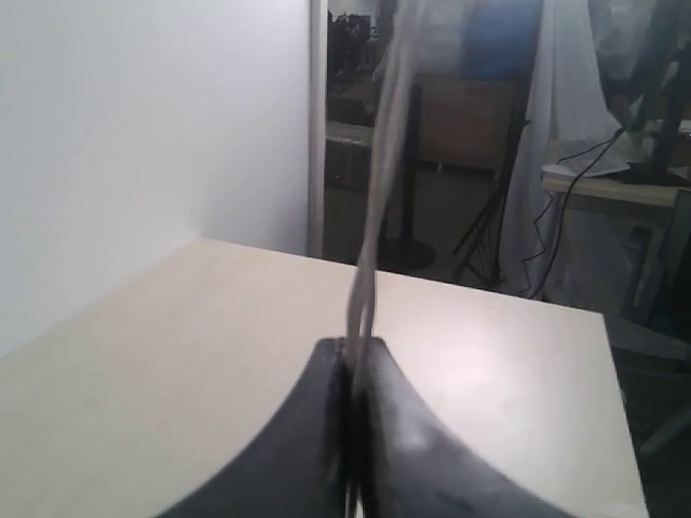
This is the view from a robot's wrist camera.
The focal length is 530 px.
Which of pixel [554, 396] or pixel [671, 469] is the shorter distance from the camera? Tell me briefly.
Comparing pixel [554, 396] and pixel [671, 469], the smaller distance from the camera belongs to pixel [554, 396].
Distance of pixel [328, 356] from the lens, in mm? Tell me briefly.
The distance between the lens and pixel [328, 356] is 104 millimetres.
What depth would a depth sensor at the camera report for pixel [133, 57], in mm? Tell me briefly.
Pixel [133, 57] is at a depth of 776 millimetres.
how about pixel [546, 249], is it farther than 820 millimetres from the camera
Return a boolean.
true
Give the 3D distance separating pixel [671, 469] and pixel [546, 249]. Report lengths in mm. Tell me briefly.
Taking depth into account, pixel [671, 469] and pixel [546, 249] are 682 millimetres apart.
